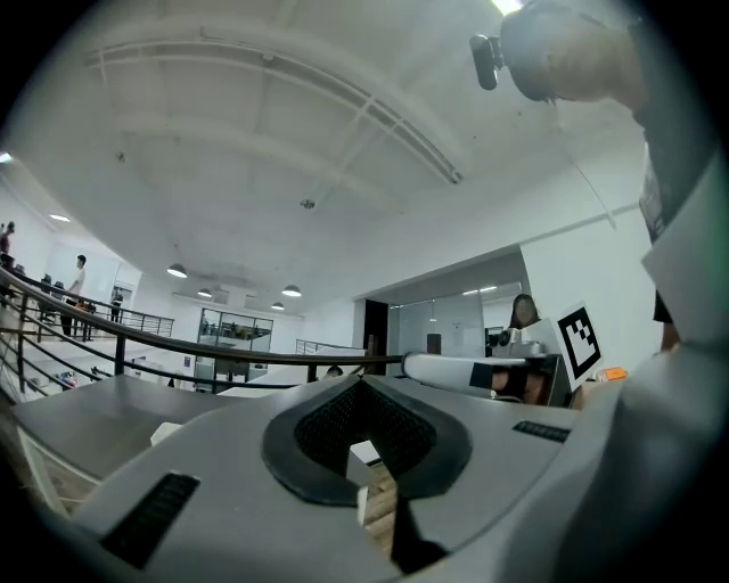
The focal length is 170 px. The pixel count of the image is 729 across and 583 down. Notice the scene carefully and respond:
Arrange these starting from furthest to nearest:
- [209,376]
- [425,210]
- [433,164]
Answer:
[209,376] > [425,210] > [433,164]

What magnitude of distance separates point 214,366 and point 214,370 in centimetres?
20.6

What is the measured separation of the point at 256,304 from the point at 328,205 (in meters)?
5.216

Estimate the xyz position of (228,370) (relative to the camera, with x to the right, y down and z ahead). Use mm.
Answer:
(-5870, 3437, 6094)

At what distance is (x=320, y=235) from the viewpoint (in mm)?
4060

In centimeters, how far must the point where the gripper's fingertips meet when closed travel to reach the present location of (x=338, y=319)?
507.7

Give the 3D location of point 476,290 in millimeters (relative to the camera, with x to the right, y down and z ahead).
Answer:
(2637, -45, 3524)

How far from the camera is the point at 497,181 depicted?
166.9cm

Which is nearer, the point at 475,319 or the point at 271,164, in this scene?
the point at 271,164

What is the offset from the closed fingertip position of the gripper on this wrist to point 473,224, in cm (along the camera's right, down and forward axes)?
(145.4, -94.7, 183.2)

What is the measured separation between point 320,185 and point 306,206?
75.4cm

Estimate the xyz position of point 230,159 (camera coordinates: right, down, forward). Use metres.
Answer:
(-2.142, -2.181, 1.982)

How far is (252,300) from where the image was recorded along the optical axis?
6.187 metres

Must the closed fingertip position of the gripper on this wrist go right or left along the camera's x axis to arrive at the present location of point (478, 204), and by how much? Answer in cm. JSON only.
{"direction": "right", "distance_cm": 154.8}

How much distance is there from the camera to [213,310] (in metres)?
5.537

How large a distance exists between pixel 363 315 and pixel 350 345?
88.2 centimetres

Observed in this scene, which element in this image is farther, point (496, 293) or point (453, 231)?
point (496, 293)

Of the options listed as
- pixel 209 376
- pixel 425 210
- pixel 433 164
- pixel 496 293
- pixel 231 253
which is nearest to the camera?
pixel 433 164

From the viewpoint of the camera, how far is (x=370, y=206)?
122.70 inches

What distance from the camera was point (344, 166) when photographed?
2.315m

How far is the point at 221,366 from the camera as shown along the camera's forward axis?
19.630 feet

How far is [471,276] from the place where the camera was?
2789mm

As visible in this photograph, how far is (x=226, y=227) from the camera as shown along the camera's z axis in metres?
3.575

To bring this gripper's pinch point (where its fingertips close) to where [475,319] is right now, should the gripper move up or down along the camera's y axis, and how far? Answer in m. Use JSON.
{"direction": "down", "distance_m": 0.545}

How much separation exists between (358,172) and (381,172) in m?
0.360

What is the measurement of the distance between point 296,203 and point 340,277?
219.7cm
